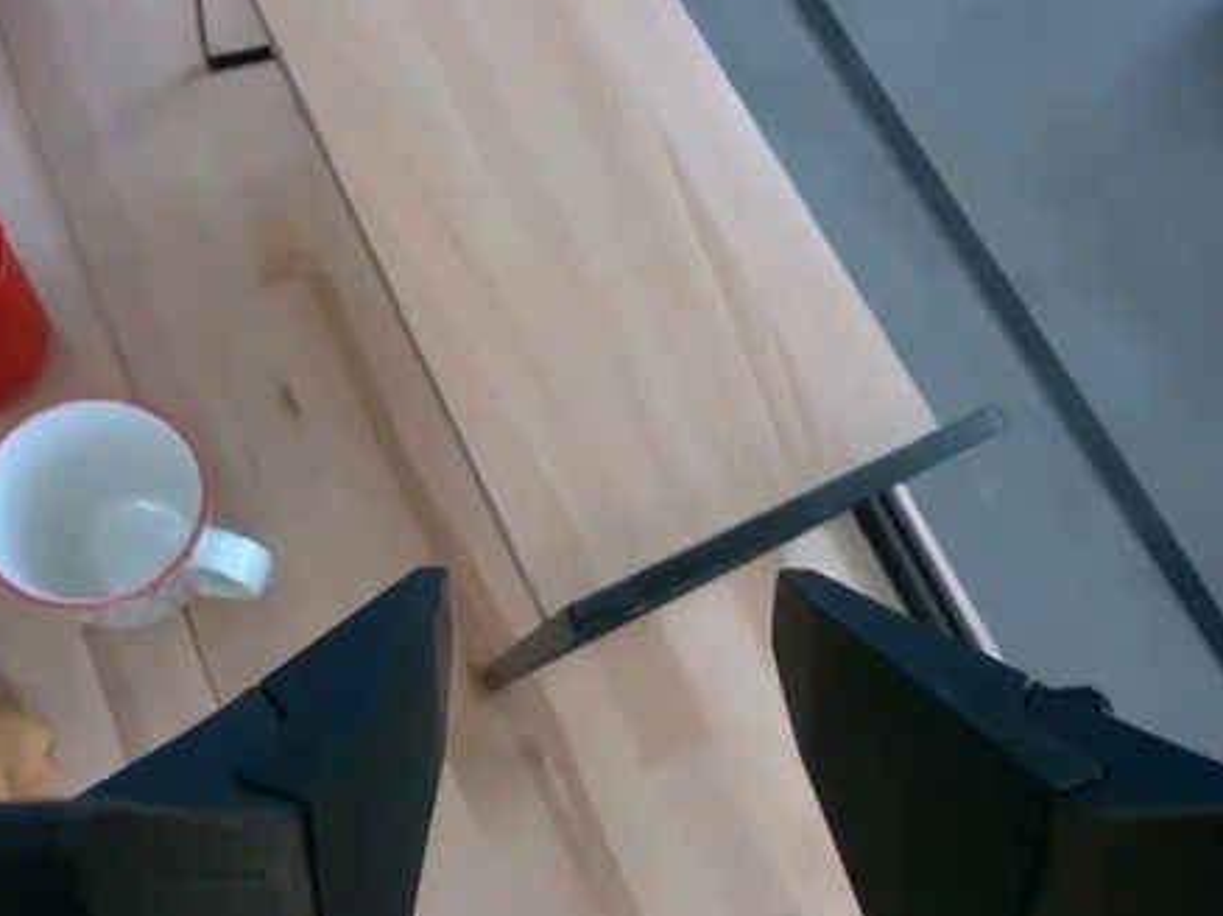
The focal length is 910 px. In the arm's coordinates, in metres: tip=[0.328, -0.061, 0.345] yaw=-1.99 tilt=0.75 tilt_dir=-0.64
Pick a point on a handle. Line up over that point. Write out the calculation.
Handle: at (230, 565)
Going straight down, the gripper lands at: (431, 760)
Gap right in the image ≈ -0.090 m
Gap up in the image ≈ 0.068 m
Image right, in the arm's axes = (cos(yaw), sin(yaw)) = (cos(-1.99), sin(-1.99)) = (-0.407, -0.913)
Image up, in the arm's axes = (-sin(yaw), cos(yaw)) = (0.913, -0.407)
Move = gap right · image right + gap up · image up = -0.090 · (-0.407, -0.913) + 0.068 · (0.913, -0.407) = (0.099, 0.054) m
Goal = tip + move = (0.328, -0.061) + (0.099, 0.054) = (0.427, -0.007) m
Length of the move = √(0.099² + 0.054²) = 0.113 m
Already lined up (within 0.02 m)? 0.113 ≥ 0.02, so no
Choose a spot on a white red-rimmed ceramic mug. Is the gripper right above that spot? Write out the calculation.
White red-rimmed ceramic mug: at (99, 540)
Going straight down, the gripper lands at: (431, 760)
Gap right in the image ≈ -0.164 m
Gap up in the image ≈ 0.097 m
Image right, in the arm's axes = (cos(yaw), sin(yaw)) = (cos(-1.99), sin(-1.99)) = (-0.407, -0.913)
Image up, in the arm's axes = (-sin(yaw), cos(yaw)) = (0.913, -0.407)
Move = gap right · image right + gap up · image up = -0.164 · (-0.407, -0.913) + 0.097 · (0.913, -0.407) = (0.155, 0.110) m
Goal = tip + move = (0.328, -0.061) + (0.155, 0.110) = (0.483, 0.049) m
Length of the move = √(0.155² + 0.110²) = 0.190 m
Lined up (within 0.02 m)? 0.190 ≥ 0.02, so no
